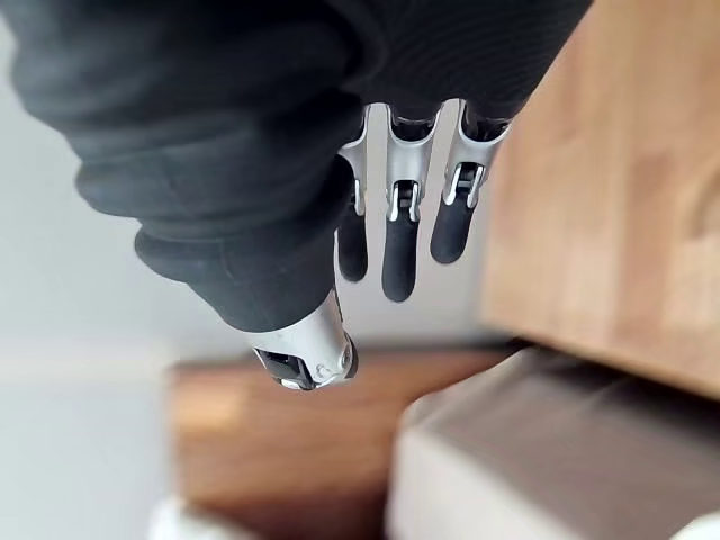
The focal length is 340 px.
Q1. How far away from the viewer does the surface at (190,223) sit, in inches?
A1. About 2.4 inches from the camera.

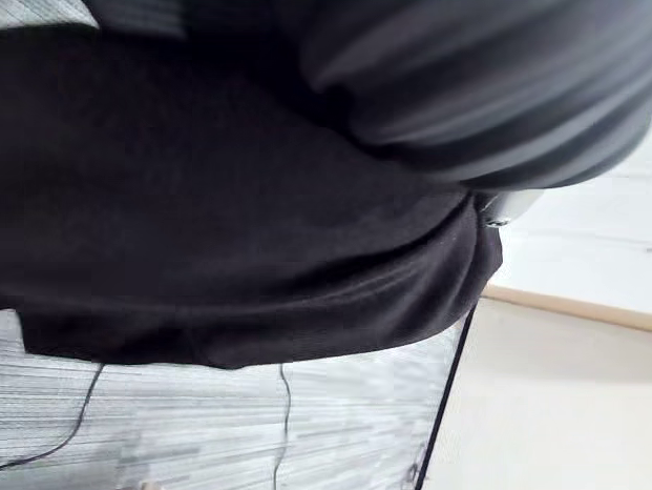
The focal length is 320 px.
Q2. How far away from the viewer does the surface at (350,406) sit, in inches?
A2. About 52.1 inches from the camera.

